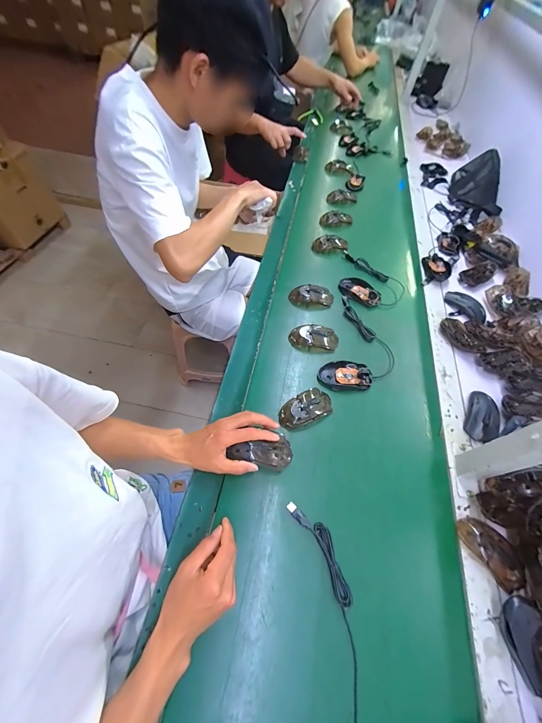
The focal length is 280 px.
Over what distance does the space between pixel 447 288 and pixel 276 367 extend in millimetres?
554

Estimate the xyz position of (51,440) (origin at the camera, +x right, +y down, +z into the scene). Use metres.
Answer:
(-0.211, 0.076, 0.273)

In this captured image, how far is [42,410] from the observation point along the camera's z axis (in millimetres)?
273

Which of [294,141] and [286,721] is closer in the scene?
[286,721]

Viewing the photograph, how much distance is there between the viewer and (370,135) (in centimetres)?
137.2

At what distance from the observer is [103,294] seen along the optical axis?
69.27 inches

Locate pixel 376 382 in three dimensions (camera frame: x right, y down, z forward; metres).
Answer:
(0.227, 0.045, 0.611)

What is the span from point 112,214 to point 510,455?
972mm

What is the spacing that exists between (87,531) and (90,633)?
0.122 metres

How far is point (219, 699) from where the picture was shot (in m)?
0.355

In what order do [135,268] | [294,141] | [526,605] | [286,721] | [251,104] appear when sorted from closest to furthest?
[286,721]
[526,605]
[251,104]
[135,268]
[294,141]

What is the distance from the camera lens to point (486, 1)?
126.9 centimetres

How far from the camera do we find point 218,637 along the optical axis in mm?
392

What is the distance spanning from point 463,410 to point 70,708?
72.5 cm

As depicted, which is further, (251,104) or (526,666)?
(251,104)

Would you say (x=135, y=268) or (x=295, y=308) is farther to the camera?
(x=135, y=268)

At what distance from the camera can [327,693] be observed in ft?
1.186

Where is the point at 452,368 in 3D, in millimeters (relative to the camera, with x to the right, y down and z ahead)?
(422, 16, 659)

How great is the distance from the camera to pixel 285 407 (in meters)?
0.550

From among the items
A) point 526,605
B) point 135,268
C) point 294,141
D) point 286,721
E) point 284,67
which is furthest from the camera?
point 284,67

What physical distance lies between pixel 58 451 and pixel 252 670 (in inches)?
14.72

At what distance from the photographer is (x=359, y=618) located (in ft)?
1.403

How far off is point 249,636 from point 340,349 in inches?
20.36
